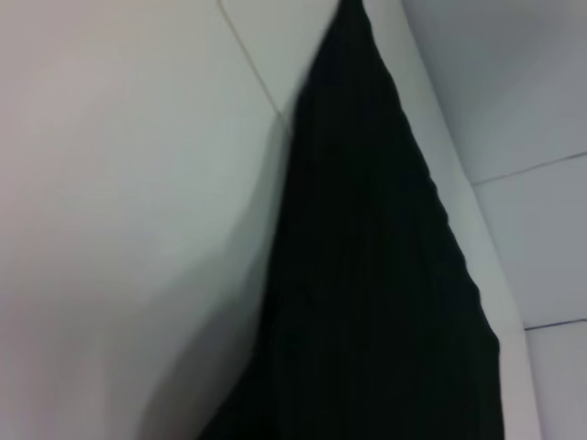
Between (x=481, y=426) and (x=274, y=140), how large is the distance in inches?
15.66

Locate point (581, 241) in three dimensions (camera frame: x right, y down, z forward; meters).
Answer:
(0.520, 0.031, 0.998)

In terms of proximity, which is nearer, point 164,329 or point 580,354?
point 164,329

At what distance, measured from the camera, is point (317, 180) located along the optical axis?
33.1 centimetres

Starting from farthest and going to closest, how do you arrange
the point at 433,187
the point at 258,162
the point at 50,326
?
the point at 433,187 > the point at 258,162 > the point at 50,326

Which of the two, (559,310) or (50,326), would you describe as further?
(559,310)

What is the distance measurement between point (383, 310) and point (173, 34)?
23.2 cm

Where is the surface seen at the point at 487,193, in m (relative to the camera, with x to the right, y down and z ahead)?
(0.353, -0.053, 0.989)

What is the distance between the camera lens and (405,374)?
0.392 meters

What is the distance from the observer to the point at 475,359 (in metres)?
0.607

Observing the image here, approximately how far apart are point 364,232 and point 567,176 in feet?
2.256

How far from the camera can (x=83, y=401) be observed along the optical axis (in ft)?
0.510

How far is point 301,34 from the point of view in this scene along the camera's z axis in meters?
0.389

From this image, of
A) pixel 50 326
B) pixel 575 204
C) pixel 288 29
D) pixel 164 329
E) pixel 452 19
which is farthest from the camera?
pixel 575 204

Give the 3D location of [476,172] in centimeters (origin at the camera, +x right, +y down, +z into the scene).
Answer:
(32.6, -8.9, 96.8)

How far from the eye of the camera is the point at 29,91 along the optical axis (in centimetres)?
16.5

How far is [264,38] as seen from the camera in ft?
1.080

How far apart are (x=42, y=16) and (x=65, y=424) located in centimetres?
12.3

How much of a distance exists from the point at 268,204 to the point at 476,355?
0.426 m

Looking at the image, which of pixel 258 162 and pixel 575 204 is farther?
pixel 575 204

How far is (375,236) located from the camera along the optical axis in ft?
1.335

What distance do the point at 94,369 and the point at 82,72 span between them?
0.096 m

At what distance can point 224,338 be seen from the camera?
222mm
